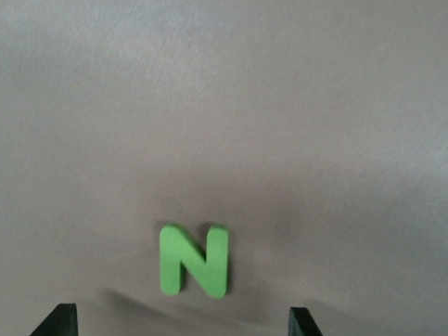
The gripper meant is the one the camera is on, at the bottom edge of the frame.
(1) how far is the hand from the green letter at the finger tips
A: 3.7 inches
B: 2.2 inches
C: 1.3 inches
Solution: C: 1.3 inches
